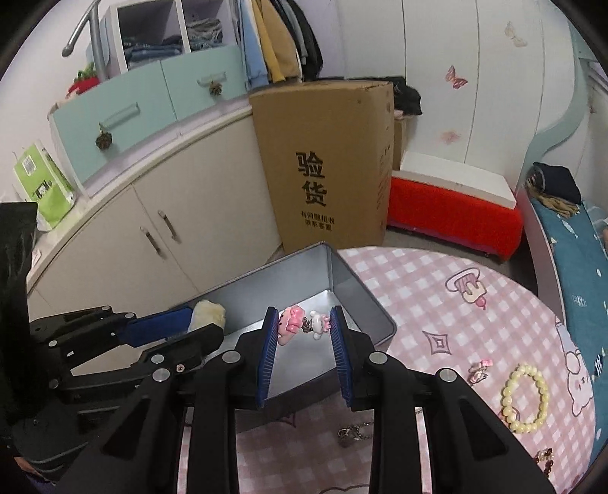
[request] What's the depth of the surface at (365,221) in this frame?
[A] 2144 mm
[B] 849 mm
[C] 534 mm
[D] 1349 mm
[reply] B
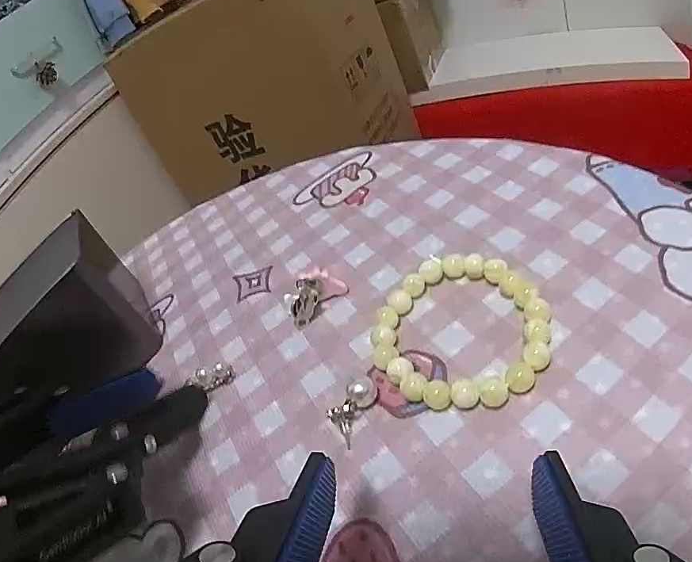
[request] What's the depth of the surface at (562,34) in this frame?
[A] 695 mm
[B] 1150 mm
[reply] B
